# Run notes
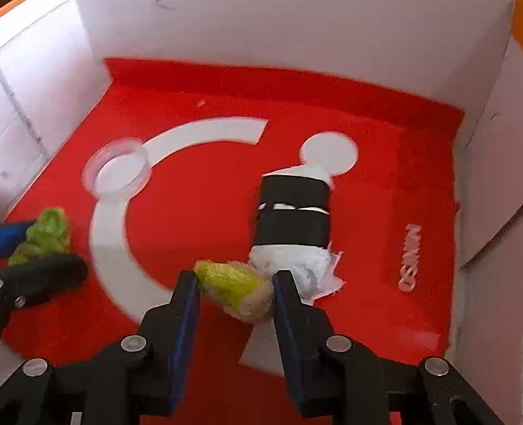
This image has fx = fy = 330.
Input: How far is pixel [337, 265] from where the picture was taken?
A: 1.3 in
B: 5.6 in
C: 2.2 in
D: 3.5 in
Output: B
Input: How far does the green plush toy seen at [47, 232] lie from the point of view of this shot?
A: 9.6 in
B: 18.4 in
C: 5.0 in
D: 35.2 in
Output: C
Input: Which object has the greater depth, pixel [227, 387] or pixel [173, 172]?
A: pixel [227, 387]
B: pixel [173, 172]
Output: B
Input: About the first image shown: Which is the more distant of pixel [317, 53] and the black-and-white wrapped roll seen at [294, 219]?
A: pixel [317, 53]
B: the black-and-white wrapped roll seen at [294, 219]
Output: A
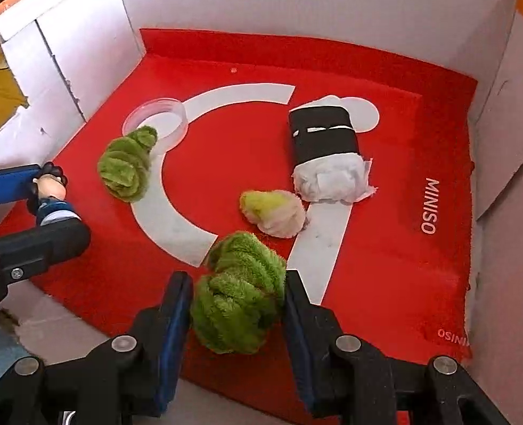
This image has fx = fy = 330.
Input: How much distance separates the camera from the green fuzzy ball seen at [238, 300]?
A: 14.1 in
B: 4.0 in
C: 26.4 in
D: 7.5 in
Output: B
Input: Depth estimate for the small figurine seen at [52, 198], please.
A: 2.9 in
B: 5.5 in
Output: B
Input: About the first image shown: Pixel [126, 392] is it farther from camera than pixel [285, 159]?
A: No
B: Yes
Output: A
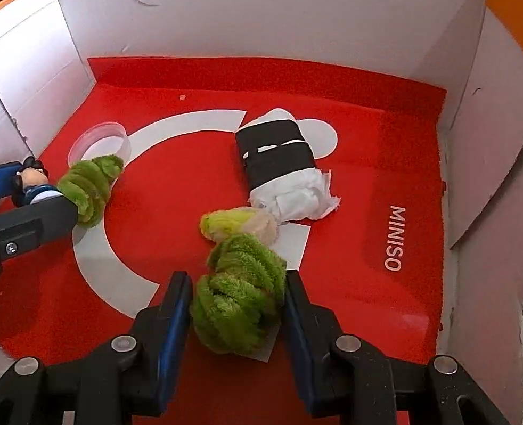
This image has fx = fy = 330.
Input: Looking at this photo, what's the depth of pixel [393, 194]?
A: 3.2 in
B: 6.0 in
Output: B
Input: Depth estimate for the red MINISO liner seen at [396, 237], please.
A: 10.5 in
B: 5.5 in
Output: B
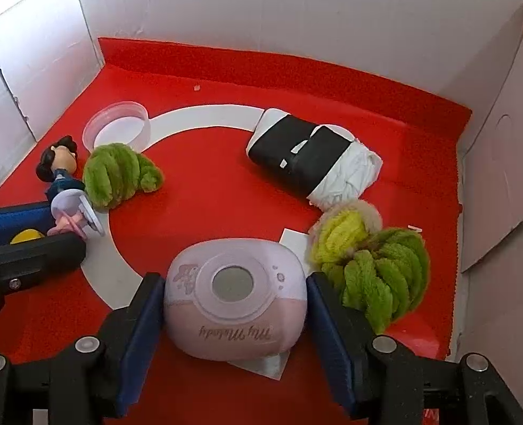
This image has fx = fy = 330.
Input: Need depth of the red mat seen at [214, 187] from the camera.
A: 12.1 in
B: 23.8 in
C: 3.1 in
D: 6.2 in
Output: D
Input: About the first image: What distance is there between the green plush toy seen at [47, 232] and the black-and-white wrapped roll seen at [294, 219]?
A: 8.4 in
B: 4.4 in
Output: B
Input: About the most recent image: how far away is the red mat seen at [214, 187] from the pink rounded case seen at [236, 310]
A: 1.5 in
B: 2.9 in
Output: B
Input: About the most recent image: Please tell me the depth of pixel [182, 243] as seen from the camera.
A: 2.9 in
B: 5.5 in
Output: B
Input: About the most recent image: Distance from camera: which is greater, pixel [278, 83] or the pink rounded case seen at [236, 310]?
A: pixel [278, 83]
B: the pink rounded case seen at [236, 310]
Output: A
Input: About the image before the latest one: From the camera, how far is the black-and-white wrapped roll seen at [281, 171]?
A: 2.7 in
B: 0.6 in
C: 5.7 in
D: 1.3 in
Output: C
